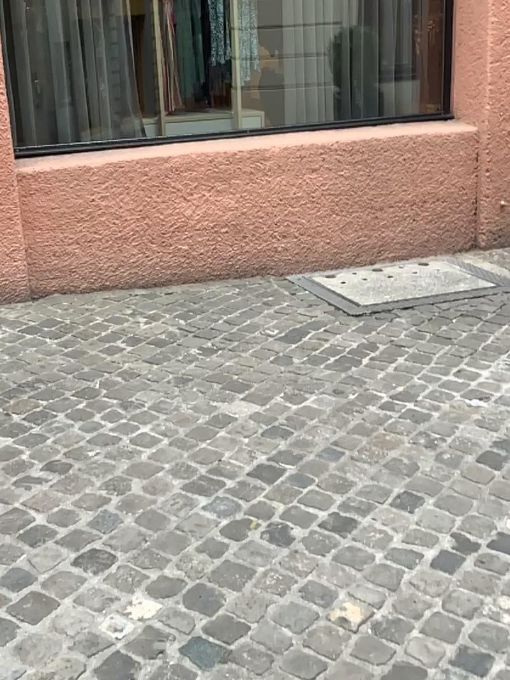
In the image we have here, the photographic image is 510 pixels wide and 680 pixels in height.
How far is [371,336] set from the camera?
13.2 feet

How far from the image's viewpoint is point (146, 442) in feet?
10.4

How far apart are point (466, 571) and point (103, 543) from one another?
36.5 inches

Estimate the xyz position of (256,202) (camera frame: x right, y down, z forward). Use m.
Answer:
(0.01, -0.66, 4.91)

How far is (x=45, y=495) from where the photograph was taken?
113 inches

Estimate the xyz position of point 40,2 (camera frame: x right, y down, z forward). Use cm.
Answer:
(-102, -161, 481)

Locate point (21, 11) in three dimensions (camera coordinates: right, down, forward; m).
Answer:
(-1.09, -1.54, 4.74)

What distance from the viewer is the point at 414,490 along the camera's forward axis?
2927 millimetres

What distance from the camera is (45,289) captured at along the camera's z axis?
456cm

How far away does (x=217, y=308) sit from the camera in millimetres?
4353

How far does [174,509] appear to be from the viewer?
280 cm

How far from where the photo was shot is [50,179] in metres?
4.51

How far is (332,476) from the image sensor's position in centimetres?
299
